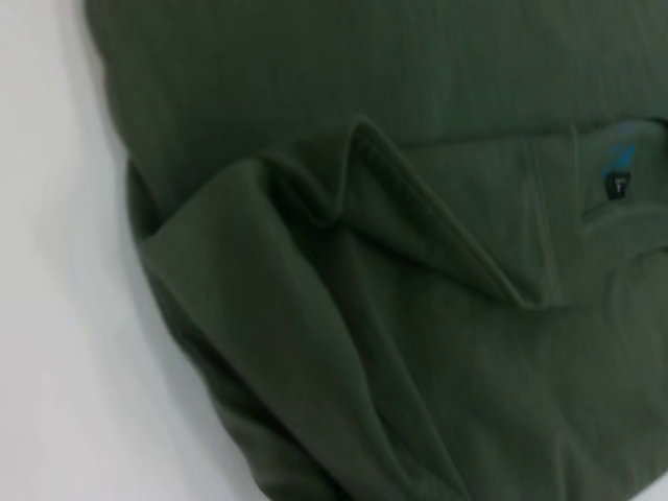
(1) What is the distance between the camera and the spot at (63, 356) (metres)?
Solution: I'd estimate 0.198m.
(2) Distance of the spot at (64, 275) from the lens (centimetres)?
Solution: 20.5cm, roughly.
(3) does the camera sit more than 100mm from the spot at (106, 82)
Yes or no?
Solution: yes
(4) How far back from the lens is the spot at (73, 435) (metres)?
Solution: Somewhere near 0.194m.
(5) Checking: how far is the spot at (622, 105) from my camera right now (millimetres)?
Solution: Roughly 385mm from the viewpoint.
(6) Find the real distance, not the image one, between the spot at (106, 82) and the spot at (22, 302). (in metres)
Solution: That's roughly 0.084m.
